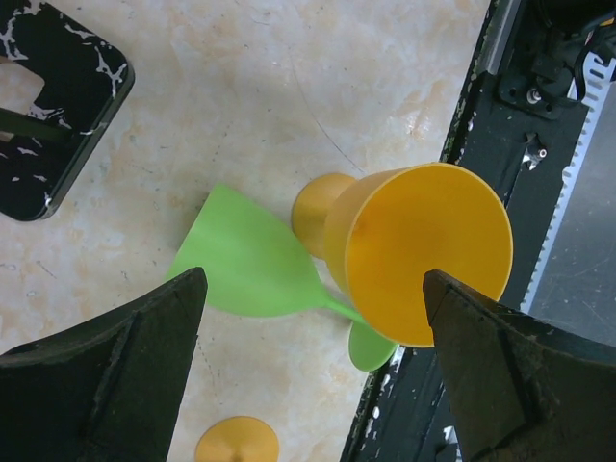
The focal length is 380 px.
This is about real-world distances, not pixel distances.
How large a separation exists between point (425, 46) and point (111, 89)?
0.827 feet

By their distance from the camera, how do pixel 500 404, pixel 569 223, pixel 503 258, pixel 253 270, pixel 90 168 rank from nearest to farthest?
pixel 500 404 < pixel 503 258 < pixel 253 270 < pixel 90 168 < pixel 569 223

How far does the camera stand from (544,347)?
0.241 ft

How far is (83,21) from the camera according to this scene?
0.267 m

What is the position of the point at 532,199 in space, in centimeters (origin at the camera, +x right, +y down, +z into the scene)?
(20.9, -3.0, 35.5)

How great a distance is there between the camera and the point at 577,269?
0.379m

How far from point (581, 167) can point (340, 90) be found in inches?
9.89

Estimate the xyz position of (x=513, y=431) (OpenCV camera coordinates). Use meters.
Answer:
(0.045, 0.045, 0.083)

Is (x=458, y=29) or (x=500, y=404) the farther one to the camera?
(x=458, y=29)

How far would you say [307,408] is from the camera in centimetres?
34.7

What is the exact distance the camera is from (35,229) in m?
0.279

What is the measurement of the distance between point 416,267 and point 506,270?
0.183 feet

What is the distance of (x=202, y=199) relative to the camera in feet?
0.989

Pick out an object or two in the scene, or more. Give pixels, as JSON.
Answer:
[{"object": "upright orange glass", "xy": [423, 251]}, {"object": "green glass", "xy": [250, 265]}]

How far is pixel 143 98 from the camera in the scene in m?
0.282

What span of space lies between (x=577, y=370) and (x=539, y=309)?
37.1 centimetres

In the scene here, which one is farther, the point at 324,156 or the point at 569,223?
the point at 569,223

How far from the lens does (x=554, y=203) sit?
36.1 cm
